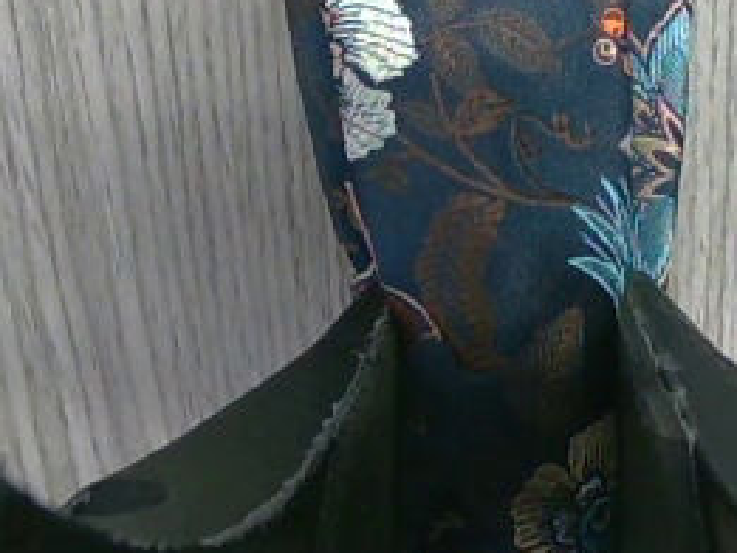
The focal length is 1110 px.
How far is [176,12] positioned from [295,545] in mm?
98

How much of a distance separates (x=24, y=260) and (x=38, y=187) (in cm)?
1.1

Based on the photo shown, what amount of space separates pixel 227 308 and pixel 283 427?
0.071m

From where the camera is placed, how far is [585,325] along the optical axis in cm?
12.3

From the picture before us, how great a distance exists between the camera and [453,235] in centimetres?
12.0

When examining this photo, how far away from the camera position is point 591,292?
4.80 inches

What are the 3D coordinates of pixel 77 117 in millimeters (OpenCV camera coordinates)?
(-38, -22, 154)

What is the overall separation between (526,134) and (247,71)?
4.7 centimetres

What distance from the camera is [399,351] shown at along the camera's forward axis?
0.401 ft

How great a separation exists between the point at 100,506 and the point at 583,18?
0.223 feet

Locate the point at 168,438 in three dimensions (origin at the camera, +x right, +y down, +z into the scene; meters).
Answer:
(-0.029, 0.023, 0.173)

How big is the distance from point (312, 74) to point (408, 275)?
2.5cm

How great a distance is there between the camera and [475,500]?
128 millimetres

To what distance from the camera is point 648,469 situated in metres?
0.094

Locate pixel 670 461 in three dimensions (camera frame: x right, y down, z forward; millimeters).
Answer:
(23, 14, 83)

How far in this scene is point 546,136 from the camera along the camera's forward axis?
117 millimetres

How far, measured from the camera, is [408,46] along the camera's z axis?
0.116m

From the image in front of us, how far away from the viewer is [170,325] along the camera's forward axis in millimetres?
166
